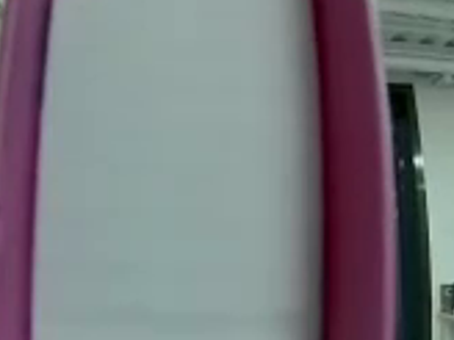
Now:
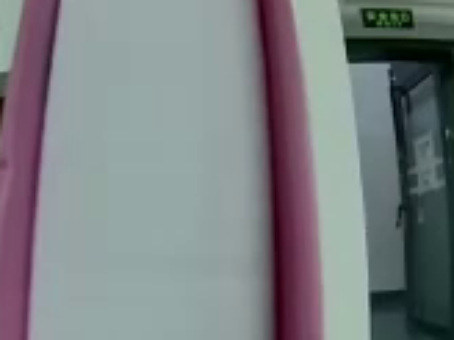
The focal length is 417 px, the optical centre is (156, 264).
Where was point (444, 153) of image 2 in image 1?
[396, 185]
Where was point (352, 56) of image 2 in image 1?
hidden
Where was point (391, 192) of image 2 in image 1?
hidden
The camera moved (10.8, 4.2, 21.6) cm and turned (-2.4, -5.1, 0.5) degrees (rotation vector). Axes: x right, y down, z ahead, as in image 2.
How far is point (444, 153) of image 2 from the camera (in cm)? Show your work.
Same point in image 1: (396, 185)
Lens distortion: too large to triangulate
Estimated depth ≈ 261.2 cm
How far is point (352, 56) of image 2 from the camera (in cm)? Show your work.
Same point in image 1: hidden, so can't triangulate
Estimated depth ≈ 265.3 cm
